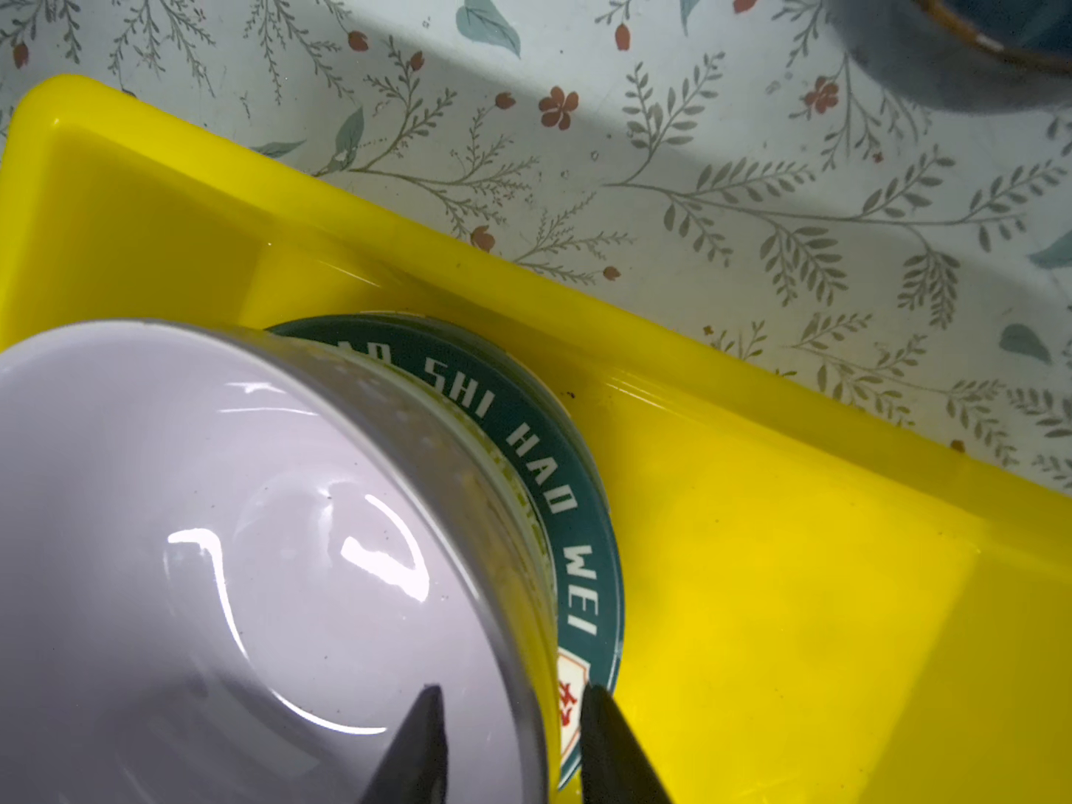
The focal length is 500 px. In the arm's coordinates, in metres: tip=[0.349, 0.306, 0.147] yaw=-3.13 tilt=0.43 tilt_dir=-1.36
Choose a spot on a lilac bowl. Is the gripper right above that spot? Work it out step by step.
Lilac bowl: pixel (180, 574)
Where the gripper would land: (511, 715)
Offset right in the picture ≈ -0.097 m
Offset up in the picture ≈ 0.011 m
Picture right, in the arm's axes = (cos(yaw), sin(yaw)) = (cos(-3.13), sin(-3.13)) = (-1.000, -0.012)
Picture up, in the arm's axes = (-sin(yaw), cos(yaw)) = (0.012, -1.000)
Move = offset right * picture right + offset up * picture up = -0.097 * (-1.000, -0.012) + 0.011 * (0.012, -1.000) = (0.097, -0.010) m
Goal = tip + move = (0.349, 0.306) + (0.097, -0.010) = (0.446, 0.296) m
Distance to move = sqrt(0.097^2 + (-0.010)^2) = 0.098 m
Lined up (within 0.02 m)? 0.098 >= 0.02, so no
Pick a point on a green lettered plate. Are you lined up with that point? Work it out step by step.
Green lettered plate: pixel (571, 491)
Where the gripper would land: (511, 715)
Offset right in the picture ≈ 0.013 m
Offset up in the picture ≈ 0.026 m
Picture right, in the arm's axes = (cos(yaw), sin(yaw)) = (cos(-3.13), sin(-3.13)) = (-1.000, -0.012)
Picture up, in the arm's axes = (-sin(yaw), cos(yaw)) = (0.012, -1.000)
Move = offset right * picture right + offset up * picture up = 0.013 * (-1.000, -0.012) + 0.026 * (0.012, -1.000) = (-0.013, -0.026) m
Goal = tip + move = (0.349, 0.306) + (-0.013, -0.026) = (0.336, 0.280) m
Distance to move = sqrt((-0.013)^2 + (-0.026)^2) = 0.029 m
Lined up (within 0.02 m)? 0.029 >= 0.02, so no
